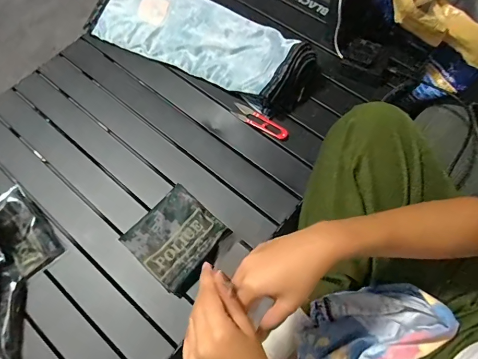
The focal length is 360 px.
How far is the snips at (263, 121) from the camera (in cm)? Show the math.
Opposite edges: (234, 104), (288, 135)
Physical size ≈ 11.4 cm
Size in pixels = √((288 - 234)² + (135 - 104)²) = 62 px
Distance = focal length · physical size / size in pixels = 360 · 11.4 / 62 = 66.2 cm
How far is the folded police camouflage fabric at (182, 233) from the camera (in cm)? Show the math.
Opposite edges: (147, 270), (208, 209)
Physical size ≈ 13.3 cm
Size in pixels = √((208 - 147)² + (270 - 209)²) = 86 px
Distance = focal length · physical size / size in pixels = 360 · 13.3 / 86 = 55.7 cm
